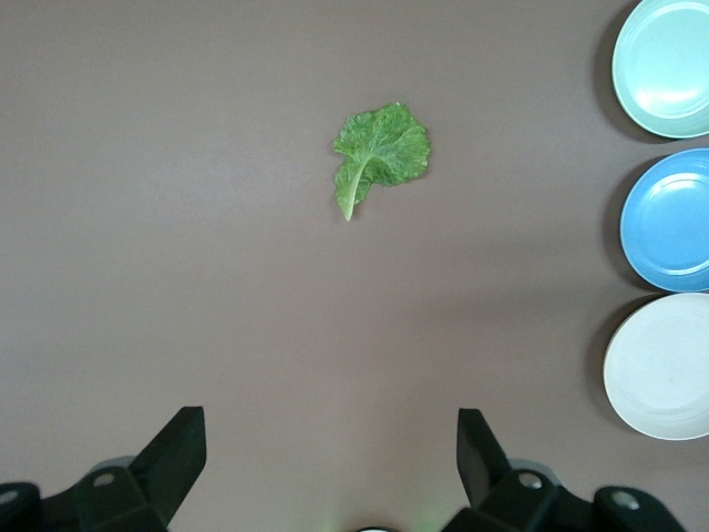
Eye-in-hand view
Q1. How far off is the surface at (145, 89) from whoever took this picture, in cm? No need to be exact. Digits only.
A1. 60

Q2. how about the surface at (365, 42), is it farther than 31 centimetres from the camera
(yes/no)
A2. Yes.

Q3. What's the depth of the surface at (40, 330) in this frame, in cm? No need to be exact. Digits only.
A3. 67

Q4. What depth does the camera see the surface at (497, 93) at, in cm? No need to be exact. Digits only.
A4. 59

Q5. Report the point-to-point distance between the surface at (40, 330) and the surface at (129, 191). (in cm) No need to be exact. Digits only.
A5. 27

